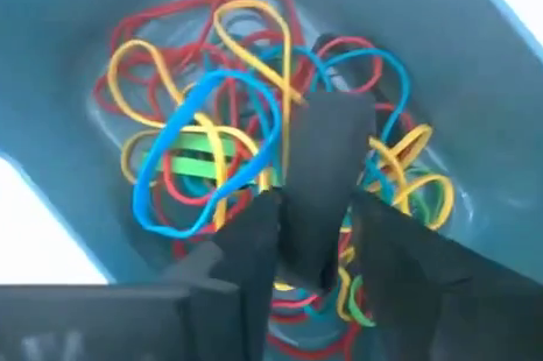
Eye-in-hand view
the bin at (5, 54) horizontal offset from tool tip: 10.0 cm to the left
forward end effector travel left to the bin: 3.3 cm
